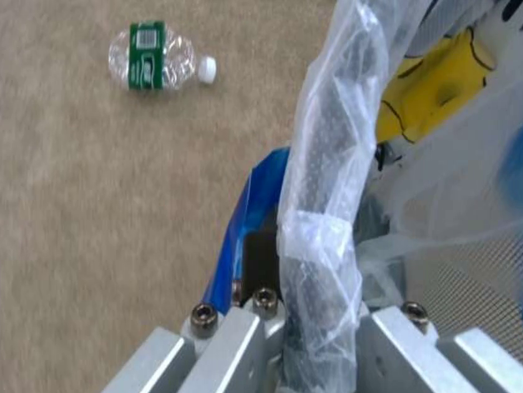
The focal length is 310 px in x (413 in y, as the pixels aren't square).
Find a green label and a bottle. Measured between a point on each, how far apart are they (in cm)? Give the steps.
Green label: at (146, 36), depth: about 46.3 cm
Bottle: at (149, 57), depth: about 46.0 cm
Offset across the image: about 2.6 cm
Depth offset = 46.3 - 46.0 = 0.3 cm
Distance = sqrt(offset across the image^2 + depth offset^2) = sqrt(2.6^2 + 0.3^2) = 2.6 cm
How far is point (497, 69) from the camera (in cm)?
15.3
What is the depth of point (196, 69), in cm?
48.9
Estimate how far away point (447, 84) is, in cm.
17.1
